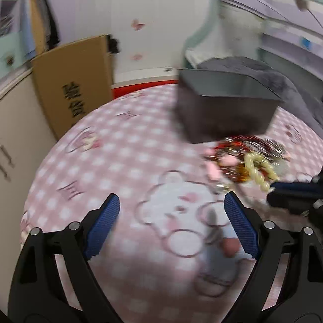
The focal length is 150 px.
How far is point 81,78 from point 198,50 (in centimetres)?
127.3

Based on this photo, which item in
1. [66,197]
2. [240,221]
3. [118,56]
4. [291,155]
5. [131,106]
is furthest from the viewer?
[118,56]

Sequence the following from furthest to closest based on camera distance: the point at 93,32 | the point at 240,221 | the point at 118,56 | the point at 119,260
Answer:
the point at 118,56 → the point at 93,32 → the point at 119,260 → the point at 240,221

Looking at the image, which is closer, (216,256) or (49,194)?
(216,256)

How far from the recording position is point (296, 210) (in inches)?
3.20

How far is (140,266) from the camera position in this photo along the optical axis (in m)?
0.101

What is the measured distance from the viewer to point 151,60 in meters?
1.296

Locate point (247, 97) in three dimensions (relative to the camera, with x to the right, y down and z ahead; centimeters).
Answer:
(10.0, -7.3, 14.7)

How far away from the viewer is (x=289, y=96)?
0.626 metres

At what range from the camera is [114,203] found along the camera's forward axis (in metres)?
0.111

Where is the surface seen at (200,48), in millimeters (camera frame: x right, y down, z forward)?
(401, -1200, 1279)

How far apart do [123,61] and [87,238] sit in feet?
5.113

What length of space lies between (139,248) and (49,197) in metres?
0.113

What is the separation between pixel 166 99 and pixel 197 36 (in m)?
1.523

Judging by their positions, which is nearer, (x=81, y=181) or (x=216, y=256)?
(x=216, y=256)

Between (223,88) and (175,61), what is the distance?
1.461 m

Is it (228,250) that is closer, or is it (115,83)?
(228,250)

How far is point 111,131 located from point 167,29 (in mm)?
1499

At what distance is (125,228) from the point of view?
122 millimetres

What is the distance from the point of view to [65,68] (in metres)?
0.572

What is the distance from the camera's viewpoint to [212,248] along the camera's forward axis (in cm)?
10.9

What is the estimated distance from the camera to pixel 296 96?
1.950ft

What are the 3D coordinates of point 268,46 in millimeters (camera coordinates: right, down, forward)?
(1359, -1480, 1192)
